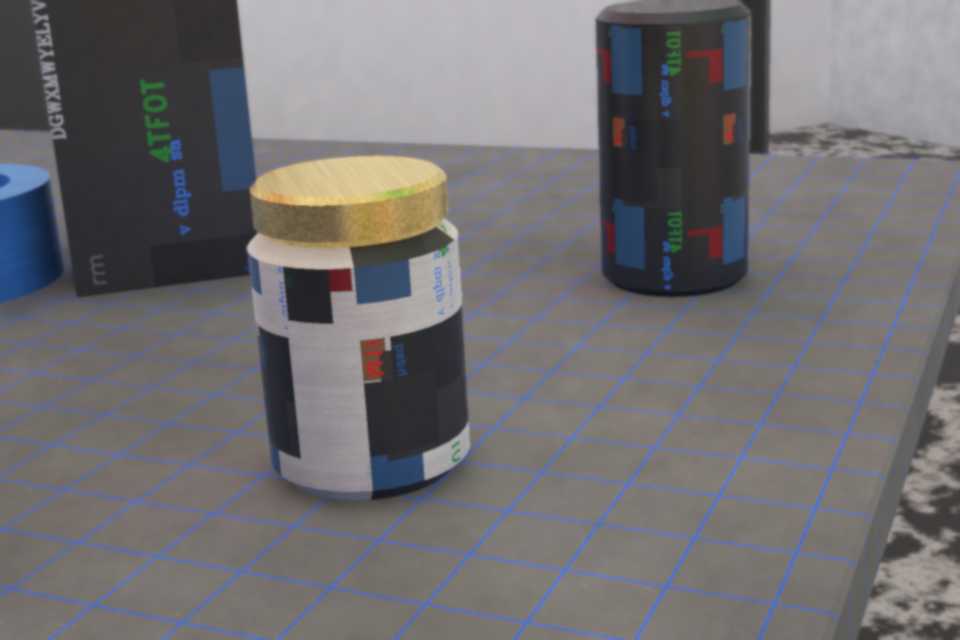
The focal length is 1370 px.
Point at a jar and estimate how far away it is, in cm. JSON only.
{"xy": [359, 325], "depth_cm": 39.6}
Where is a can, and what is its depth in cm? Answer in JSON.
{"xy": [674, 145], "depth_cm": 57.1}
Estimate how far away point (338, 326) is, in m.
0.396
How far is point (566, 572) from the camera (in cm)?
37.1
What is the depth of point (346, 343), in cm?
39.8
